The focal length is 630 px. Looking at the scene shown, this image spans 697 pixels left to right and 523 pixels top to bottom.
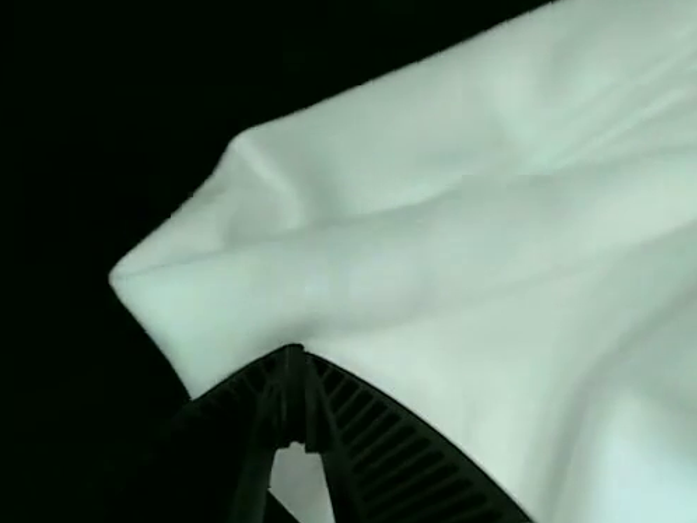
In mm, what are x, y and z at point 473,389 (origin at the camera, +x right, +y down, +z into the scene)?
(30, 31, 152)

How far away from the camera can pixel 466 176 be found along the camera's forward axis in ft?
0.460

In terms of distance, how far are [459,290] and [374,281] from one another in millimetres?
21

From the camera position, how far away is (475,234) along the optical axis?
0.142 m

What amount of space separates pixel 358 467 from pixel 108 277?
0.258ft

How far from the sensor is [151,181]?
0.459ft

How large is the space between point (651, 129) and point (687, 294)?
0.042 metres

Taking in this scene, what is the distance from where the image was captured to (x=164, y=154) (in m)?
0.138

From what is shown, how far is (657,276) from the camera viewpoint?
0.151m

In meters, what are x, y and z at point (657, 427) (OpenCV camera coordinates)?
(0.077, 0.041, 0.158)

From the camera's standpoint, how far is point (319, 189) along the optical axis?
14.1 cm

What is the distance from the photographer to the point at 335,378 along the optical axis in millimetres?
124

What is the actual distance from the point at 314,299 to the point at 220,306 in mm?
21

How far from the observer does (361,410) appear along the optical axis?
0.115 meters

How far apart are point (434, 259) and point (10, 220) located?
0.309ft

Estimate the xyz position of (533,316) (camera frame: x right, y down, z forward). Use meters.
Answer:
(0.044, 0.013, 0.151)

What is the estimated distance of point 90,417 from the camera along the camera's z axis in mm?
164

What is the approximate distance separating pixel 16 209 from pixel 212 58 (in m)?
0.055
